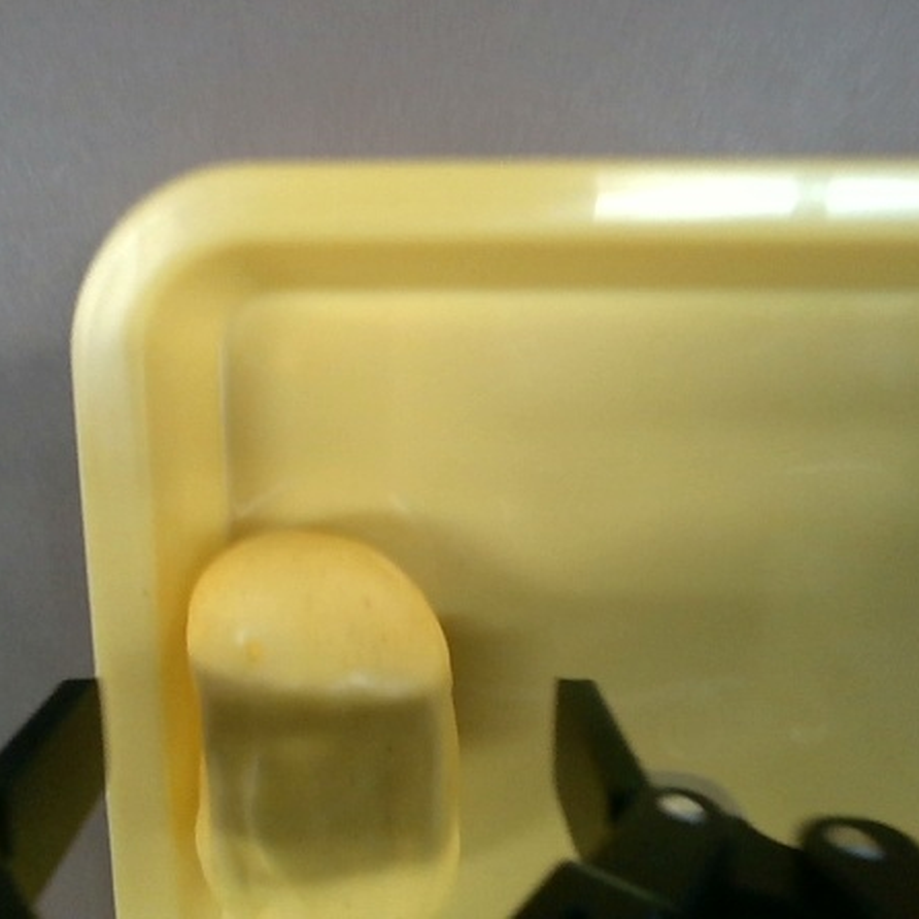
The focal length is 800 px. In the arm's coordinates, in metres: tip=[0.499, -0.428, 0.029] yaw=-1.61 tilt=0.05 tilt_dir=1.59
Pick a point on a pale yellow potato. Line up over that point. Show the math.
Pale yellow potato: pixel (326, 713)
Spot straight below the gripper: (333, 724)
Error right in the picture ≈ -0.001 m
Error up in the picture ≈ 0.002 m
Picture right, in the arm's axes = (cos(yaw), sin(yaw)) = (cos(-1.61), sin(-1.61)) = (-0.039, -0.999)
Picture up, in the arm's axes = (-sin(yaw), cos(yaw)) = (0.999, -0.039)
Move = error right · picture right + error up · picture up = -0.001 · (-0.039, -0.999) + 0.002 · (0.999, -0.039) = (0.002, 0.001) m
Goal = tip + move = (0.499, -0.428) + (0.002, 0.001) = (0.501, -0.427) m
Distance to move = √(0.002² + 0.001²) = 0.002 m
Lined up before the move (within 0.02 m)? 0.002 < 0.02, so yes
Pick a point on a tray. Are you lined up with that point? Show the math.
Tray: pixel (141, 425)
Spot straight below the gripper: (333, 724)
Error right in the picture ≈ -0.043 m
Error up in the picture ≈ 0.063 m
Picture right, in the arm's axes = (cos(yaw), sin(yaw)) = (cos(-1.61), sin(-1.61)) = (-0.039, -0.999)
Picture up, in the arm's axes = (-sin(yaw), cos(yaw)) = (0.999, -0.039)
Move = error right · picture right + error up · picture up = -0.043 · (-0.039, -0.999) + 0.063 · (0.999, -0.039) = (0.065, 0.040) m
Goal = tip + move = (0.499, -0.428) + (0.065, 0.040) = (0.564, -0.388) m
Distance to move = √(0.065² + 0.040²) = 0.076 m
Lined up (within 0.02 m)? 0.076 ≥ 0.02, so no
